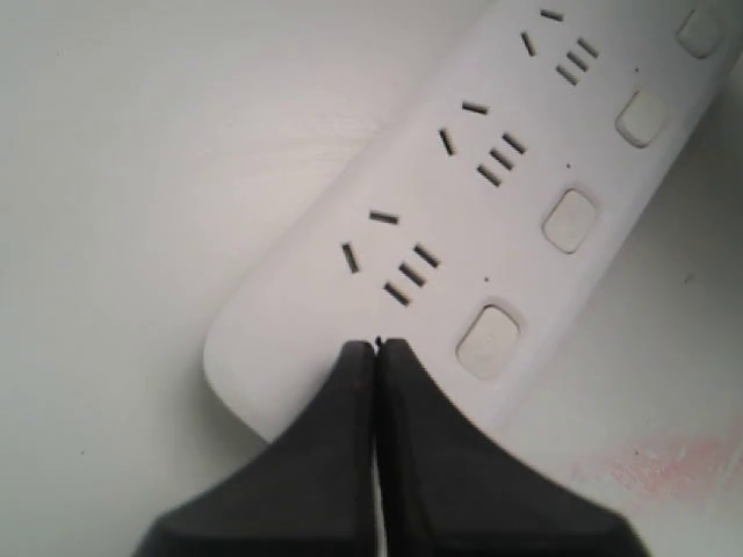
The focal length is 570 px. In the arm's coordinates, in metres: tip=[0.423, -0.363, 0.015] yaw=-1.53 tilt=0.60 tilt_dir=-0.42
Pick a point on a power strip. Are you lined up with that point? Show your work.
Power strip: pixel (468, 234)
Going straight down, the gripper lands at: (333, 392)
Offset right in the picture ≈ 0.031 m
Offset up in the picture ≈ 0.042 m
Picture right, in the arm's axes = (cos(yaw), sin(yaw)) = (cos(-1.53), sin(-1.53)) = (0.041, -0.999)
Picture up, in the arm's axes = (-sin(yaw), cos(yaw)) = (0.999, 0.041)
Move = offset right × picture right + offset up × picture up = 0.031 × (0.041, -0.999) + 0.042 × (0.999, 0.041) = (0.043, -0.029) m
Target = tip + move = (0.423, -0.363) + (0.043, -0.029) = (0.466, -0.392) m
Length of the move = √(0.043² + (-0.029)²) = 0.052 m
Lined up (within 0.02 m)? 0.052 ≥ 0.02, so no
